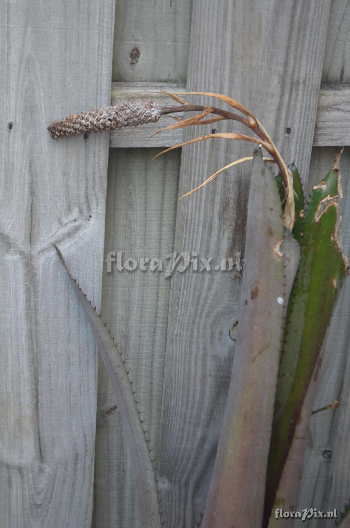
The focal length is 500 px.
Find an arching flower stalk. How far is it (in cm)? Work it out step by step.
Location: (153, 115)
Opposite edges: (54, 122), (280, 155)
Size in the image = √((280 - 54)² + (155 - 122)²) = 228 px
True size ≈ 23.7 cm
Depth = focal length × true size / size in the image = 500 × 23.7 / 228 = 52.0 cm
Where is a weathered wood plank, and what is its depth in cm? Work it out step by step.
Location: (150, 127)
Opposite edges: (145, 146), (146, 82)
Size in the image = √((146 - 145)² + (146 - 82)²) = 64 px
True size ≈ 7.5 cm
Depth = focal length × true size / size in the image = 500 × 7.5 / 64 = 58.6 cm
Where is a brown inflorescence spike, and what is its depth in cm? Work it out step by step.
Location: (107, 118)
Opposite edges: (47, 129), (161, 109)
Size in the image = √((161 - 47)² + (129 - 109)²) = 116 px
True size ≈ 12.1 cm
Depth = focal length × true size / size in the image = 500 × 12.1 / 116 = 52.2 cm
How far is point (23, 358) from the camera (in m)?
0.618
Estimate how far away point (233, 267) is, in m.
0.639
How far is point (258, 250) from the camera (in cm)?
47.1
